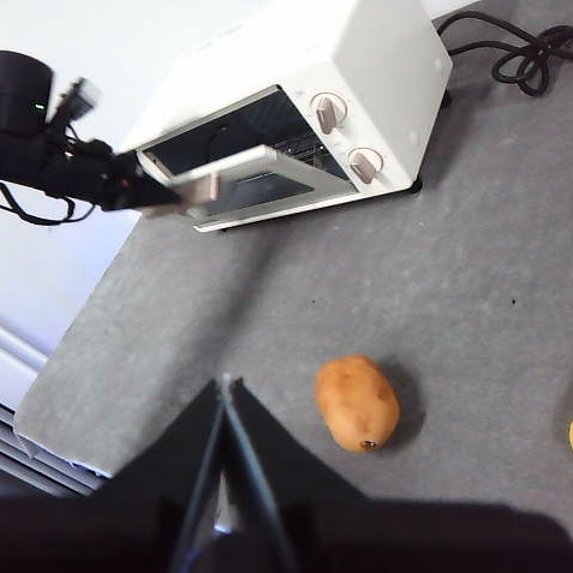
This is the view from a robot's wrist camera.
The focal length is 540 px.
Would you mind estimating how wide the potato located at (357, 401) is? ~61 mm
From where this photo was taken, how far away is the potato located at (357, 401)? ~430 mm
